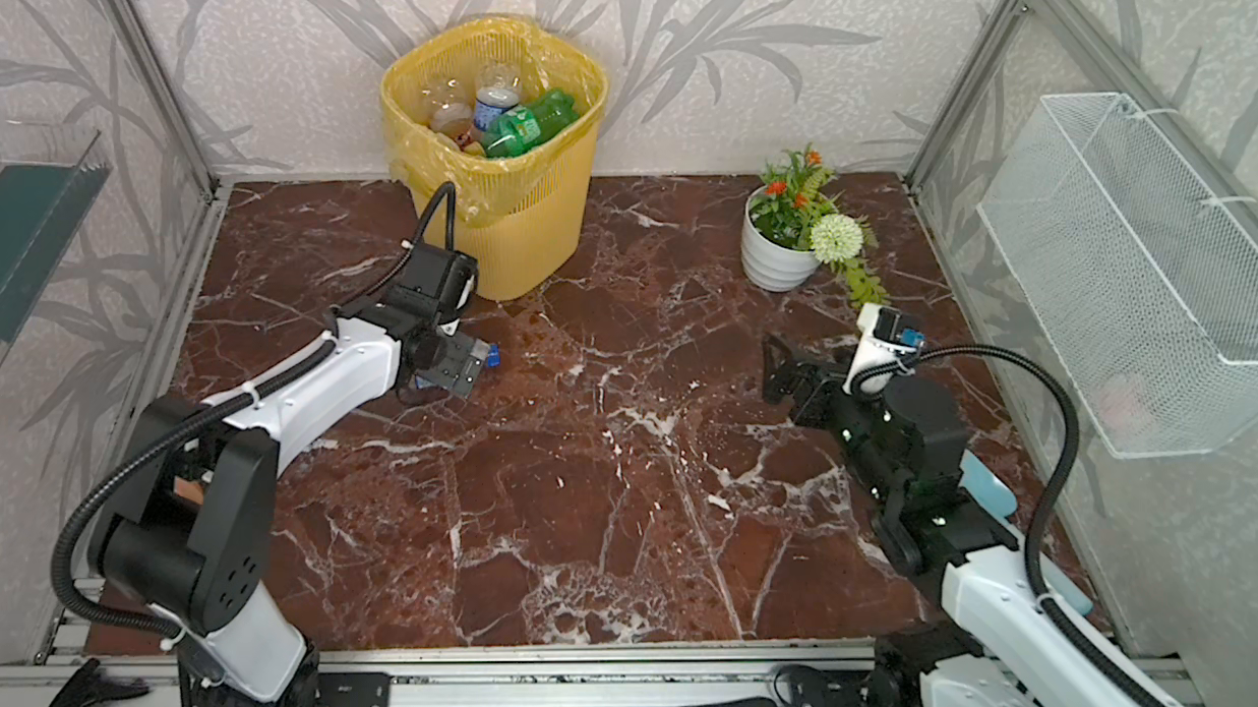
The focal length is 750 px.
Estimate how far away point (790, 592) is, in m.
0.830
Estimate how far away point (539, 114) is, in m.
0.958
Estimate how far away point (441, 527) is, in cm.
87.5
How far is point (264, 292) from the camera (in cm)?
109.4
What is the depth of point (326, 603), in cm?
82.1
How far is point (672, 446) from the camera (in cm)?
94.1
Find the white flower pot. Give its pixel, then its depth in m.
(777, 267), 1.029 m
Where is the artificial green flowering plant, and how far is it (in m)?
(796, 209), 0.991 m
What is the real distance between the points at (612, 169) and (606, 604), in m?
0.682
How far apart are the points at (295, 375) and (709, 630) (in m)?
0.547
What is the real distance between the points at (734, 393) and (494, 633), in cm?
42.0
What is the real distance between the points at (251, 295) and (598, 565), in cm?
61.1
